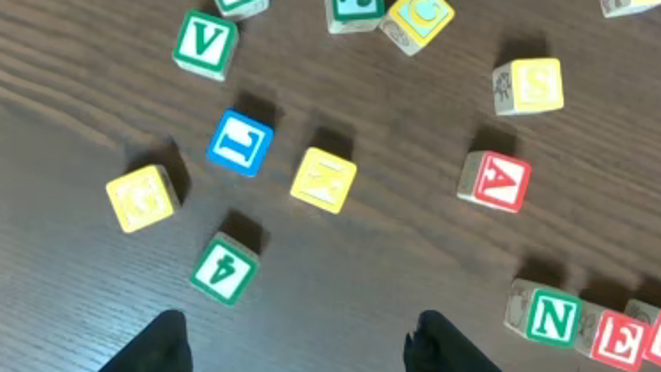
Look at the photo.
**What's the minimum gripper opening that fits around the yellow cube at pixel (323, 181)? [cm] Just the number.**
2.9

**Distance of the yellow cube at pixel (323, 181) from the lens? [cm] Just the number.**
32.9

